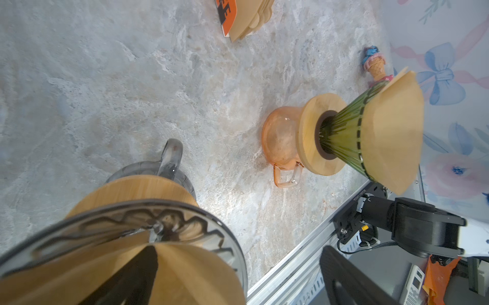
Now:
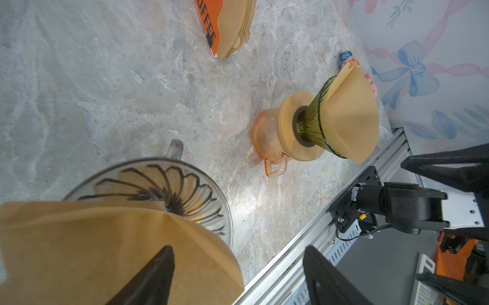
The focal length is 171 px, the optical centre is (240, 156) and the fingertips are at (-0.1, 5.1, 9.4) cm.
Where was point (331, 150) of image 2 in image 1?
[365, 173]
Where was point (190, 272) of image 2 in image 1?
out of view
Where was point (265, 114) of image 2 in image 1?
[278, 112]
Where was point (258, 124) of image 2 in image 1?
[270, 123]
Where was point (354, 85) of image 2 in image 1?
[403, 94]
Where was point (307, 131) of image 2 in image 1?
[332, 143]
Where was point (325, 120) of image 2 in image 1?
[367, 138]
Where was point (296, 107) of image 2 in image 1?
[321, 111]
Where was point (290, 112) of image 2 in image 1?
[314, 117]
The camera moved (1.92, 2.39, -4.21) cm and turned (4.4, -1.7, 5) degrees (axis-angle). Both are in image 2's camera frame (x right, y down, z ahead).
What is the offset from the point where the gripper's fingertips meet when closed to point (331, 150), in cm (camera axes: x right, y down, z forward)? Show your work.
Match in image 1: (365, 173)
Lens distortion: small
With the camera's turn undone = (365, 173) rotated by (-4.4, 1.7, -5) degrees = (376, 175)
Shift in x = 376 − 331 = 45 px
Pixels from centre = 376 − 240 = 136 px
Depth = (focal length × move right − pixels from centre × move ahead) / shift = (171 × 1.92 − 136 × (-4.21)) / 45 = (328.32 − (-572.56)) / 45 = 900.88 / 45 = 20.0 cm
Right of the camera = (x − centre x) × depth / focal length = (331 − 240) × 20.0 / 171 = 10.6 cm
Down from the camera = (y − centre y) × depth / focal length = (150 − 156) × 20.0 / 171 = -0.7 cm
Offset = (right, down, depth) − fingertips = (10.6, -0.7, 20.0) − (-0.1, 5.1, 9.4) = (10.7, -5.8, 10.6) cm
Between the fingers? no
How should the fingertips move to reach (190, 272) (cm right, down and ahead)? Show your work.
Match in image 1: out of view, so can't triangulate
Estimated depth ≈ 10.7 cm
Right of the camera ≈ -3.1 cm
Down from the camera ≈ 6.8 cm
Offset = (right, down, depth) − fingertips = (-3.1, 6.8, 10.7) − (-0.1, 5.1, 9.4) = (-3.0, 1.7, 1.3) cm
Between the fingers? no
